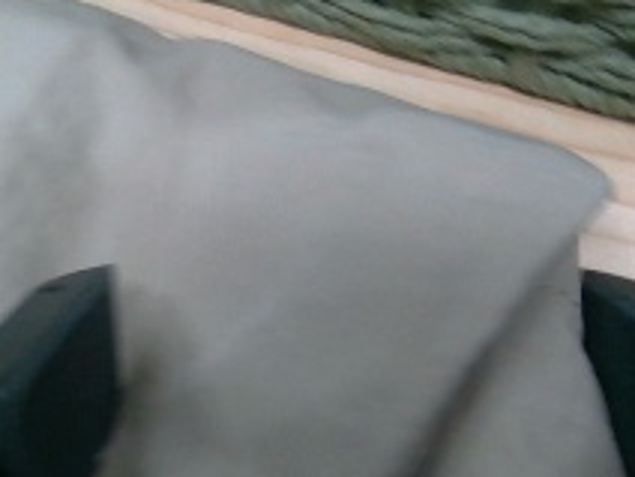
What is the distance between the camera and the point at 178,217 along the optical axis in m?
0.092

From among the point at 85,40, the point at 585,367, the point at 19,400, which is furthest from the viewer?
the point at 85,40

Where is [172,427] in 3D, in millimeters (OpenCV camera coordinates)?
(-18, 24, 80)

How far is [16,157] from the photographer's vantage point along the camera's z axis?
0.311ft

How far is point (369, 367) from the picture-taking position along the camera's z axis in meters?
0.080

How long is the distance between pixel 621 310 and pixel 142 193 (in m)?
0.066

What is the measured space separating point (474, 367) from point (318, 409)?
0.067 ft

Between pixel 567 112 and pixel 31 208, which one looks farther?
pixel 567 112

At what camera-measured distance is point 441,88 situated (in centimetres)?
14.0

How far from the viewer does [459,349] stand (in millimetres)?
81

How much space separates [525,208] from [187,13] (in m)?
0.099

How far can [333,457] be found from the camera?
2.96 inches

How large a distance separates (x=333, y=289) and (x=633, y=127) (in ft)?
0.274

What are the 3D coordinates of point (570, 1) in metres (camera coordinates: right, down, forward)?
(0.044, -0.041, 0.120)

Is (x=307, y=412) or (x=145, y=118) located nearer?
(x=307, y=412)

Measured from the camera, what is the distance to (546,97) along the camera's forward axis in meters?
0.137

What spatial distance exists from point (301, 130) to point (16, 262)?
45mm

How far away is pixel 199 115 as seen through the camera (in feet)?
0.331

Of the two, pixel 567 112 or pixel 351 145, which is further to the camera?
pixel 567 112

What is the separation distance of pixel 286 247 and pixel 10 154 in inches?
1.74

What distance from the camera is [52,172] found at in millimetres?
96

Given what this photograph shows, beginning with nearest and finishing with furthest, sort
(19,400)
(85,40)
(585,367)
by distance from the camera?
(19,400)
(585,367)
(85,40)

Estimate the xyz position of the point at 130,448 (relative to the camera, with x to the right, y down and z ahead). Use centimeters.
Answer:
(-2.4, 2.6, 7.9)
